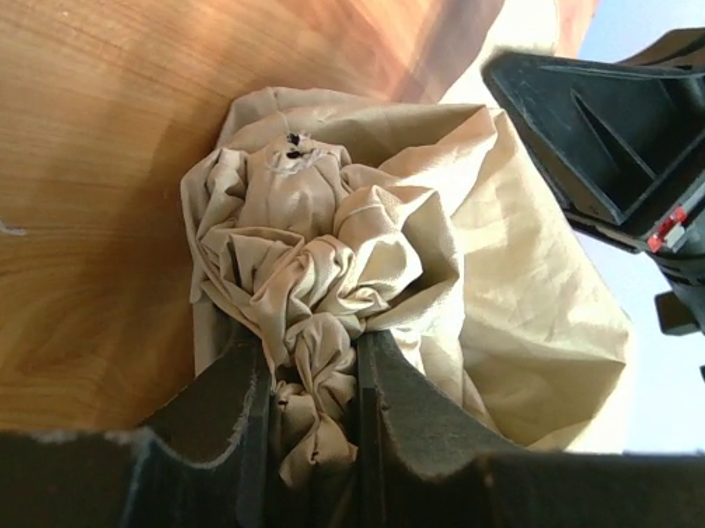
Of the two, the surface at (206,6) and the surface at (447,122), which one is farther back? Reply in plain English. Ranking the surface at (206,6) and the surface at (447,122) by depth, the farther comes out as the surface at (447,122).
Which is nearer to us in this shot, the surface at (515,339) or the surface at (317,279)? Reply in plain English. Of the surface at (515,339) and the surface at (317,279), the lower depth value goes to the surface at (317,279).
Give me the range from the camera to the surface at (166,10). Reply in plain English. The range from the camera to the surface at (166,10) is 4.2 in.
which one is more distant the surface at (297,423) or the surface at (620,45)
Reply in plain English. Ranking the surface at (297,423) and the surface at (620,45) by depth, the farther comes out as the surface at (620,45).
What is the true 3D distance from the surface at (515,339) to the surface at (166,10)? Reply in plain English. As the crow flies, the surface at (515,339) to the surface at (166,10) is 4.2 in.
